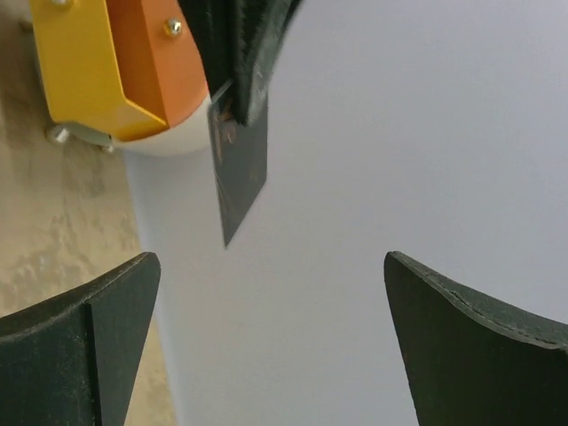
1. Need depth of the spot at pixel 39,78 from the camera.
507mm
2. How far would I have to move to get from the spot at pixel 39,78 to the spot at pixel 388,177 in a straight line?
535mm
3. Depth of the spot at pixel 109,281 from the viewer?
106mm
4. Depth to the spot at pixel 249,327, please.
680mm
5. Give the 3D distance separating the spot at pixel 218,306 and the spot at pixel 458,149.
487mm
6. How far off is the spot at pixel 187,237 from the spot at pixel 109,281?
605mm
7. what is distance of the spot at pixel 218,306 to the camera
688mm
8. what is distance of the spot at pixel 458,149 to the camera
631mm
